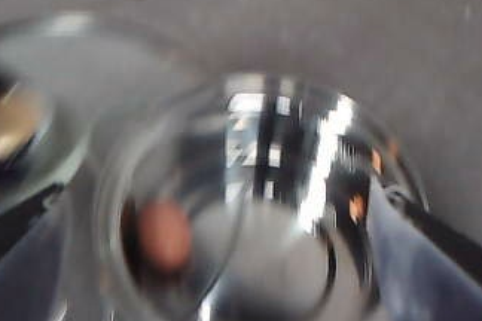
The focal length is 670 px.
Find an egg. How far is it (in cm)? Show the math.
Pixel: (164, 229)
Opposite edges: (164, 199), (164, 274)
Apparent span = 274 − 199 = 75 px
Real span ≈ 5.4 cm
Depth = focal length × real span / apparent span = 670 × 5.4 / 75 = 48.2 cm
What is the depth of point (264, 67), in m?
0.708
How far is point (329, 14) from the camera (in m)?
0.757
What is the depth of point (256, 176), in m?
0.549
